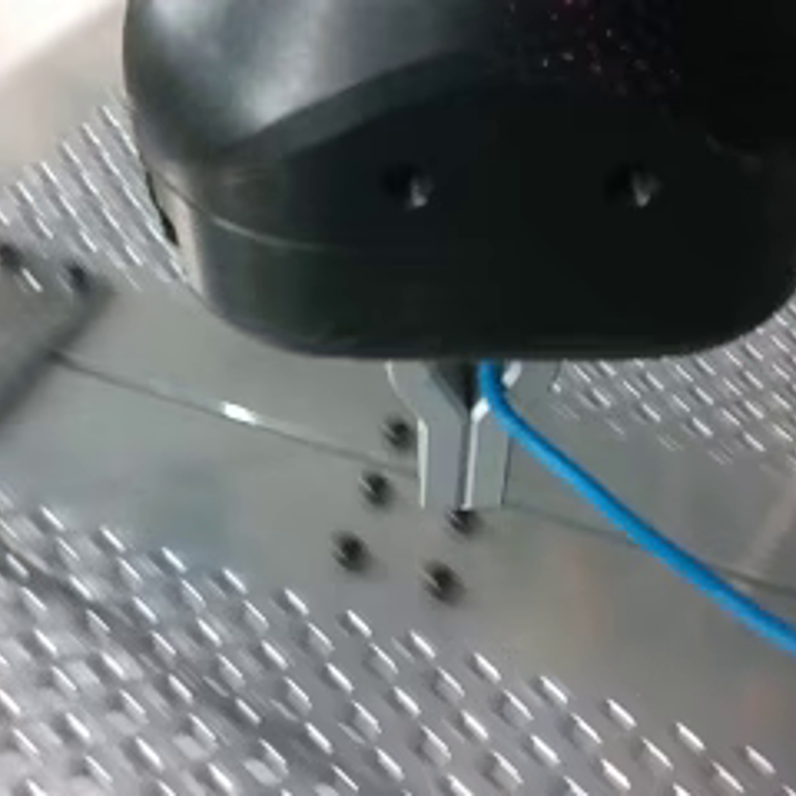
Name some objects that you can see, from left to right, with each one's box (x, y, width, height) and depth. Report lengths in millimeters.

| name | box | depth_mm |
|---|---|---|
| black bolt | [332, 531, 36, 39] | 326 |
| black bolt | [358, 471, 33, 36] | 344 |
| black bolt | [381, 418, 34, 33] | 365 |
| black bolt | [425, 561, 36, 39] | 318 |

